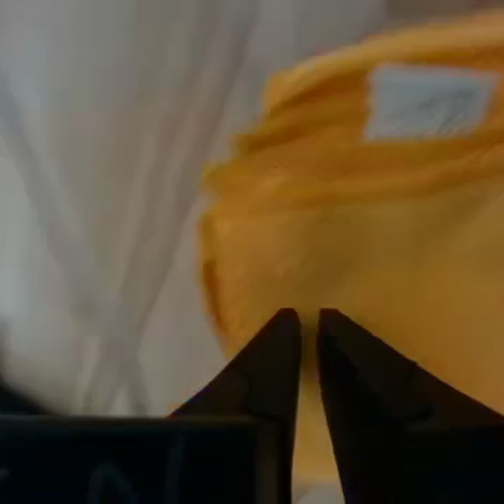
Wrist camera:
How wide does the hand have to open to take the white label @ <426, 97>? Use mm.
18
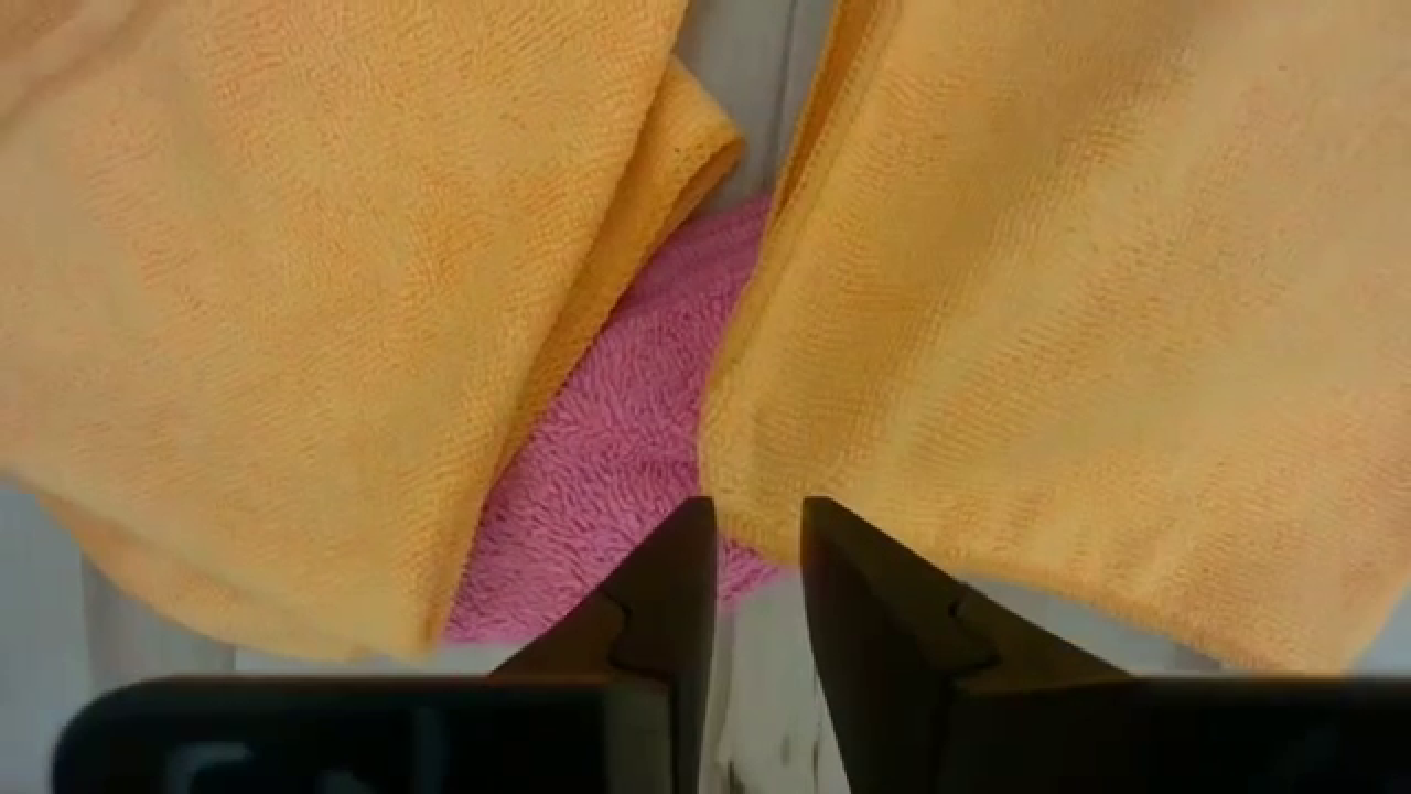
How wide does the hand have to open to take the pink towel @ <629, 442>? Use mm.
36
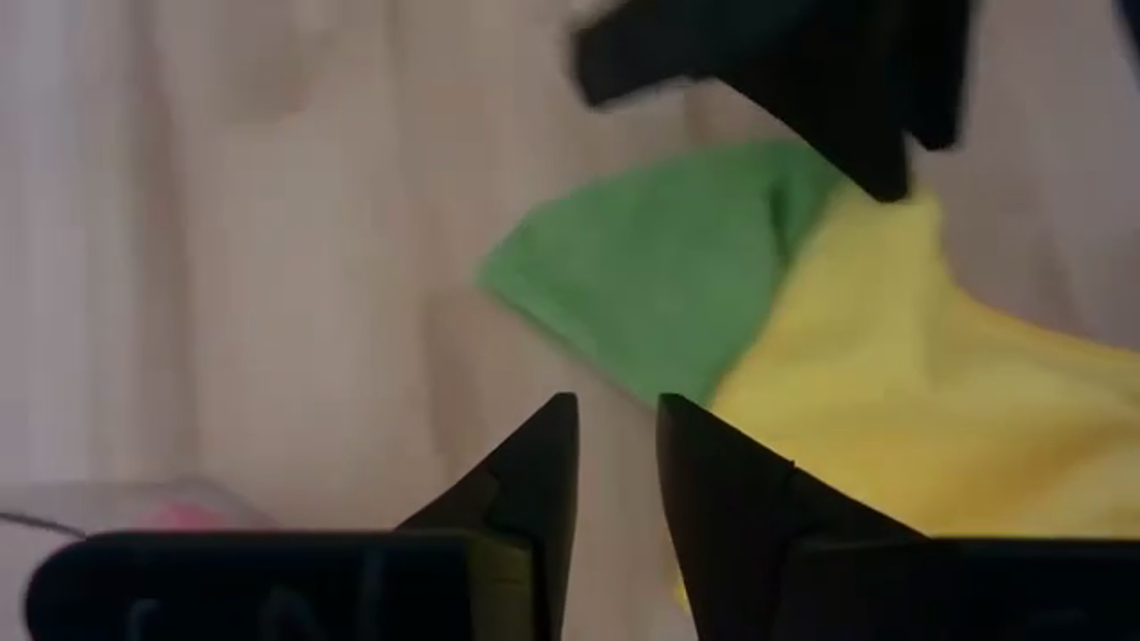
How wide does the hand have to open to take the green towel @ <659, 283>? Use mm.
85
